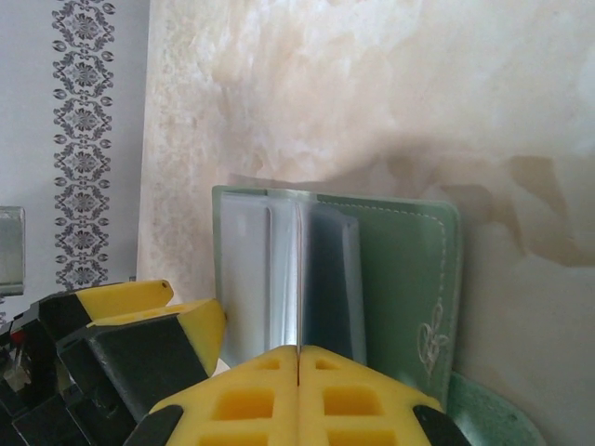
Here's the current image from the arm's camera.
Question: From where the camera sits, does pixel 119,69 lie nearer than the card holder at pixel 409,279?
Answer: nope

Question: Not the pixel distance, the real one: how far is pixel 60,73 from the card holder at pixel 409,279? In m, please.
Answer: I'd say 0.56 m.

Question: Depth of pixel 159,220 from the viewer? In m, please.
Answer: About 0.39 m from the camera.

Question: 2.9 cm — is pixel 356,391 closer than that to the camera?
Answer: nope

